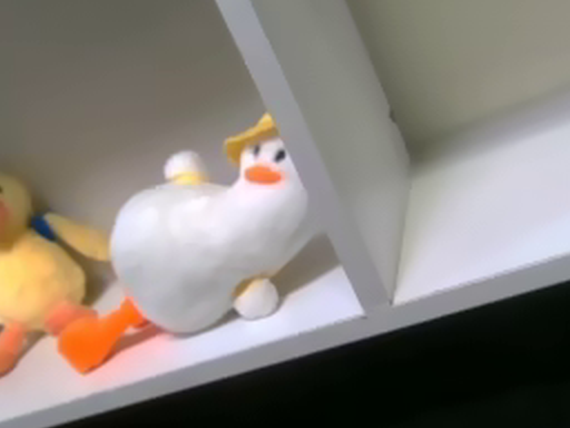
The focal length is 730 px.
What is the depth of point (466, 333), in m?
0.431
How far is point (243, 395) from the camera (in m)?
0.481
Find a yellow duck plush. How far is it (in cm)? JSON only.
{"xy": [18, 273], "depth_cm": 46.7}
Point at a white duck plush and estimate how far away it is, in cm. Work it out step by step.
Location: (205, 237)
Opposite edges: (147, 189), (208, 326)
Span in the image = sqrt((208 - 147)^2 + (326 - 189)^2) = 150 px
Physical span: about 7.5 cm
Depth = focal length * physical span / span in the image = 730 * 7.5 / 150 = 36.5 cm
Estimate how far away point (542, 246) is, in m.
0.301
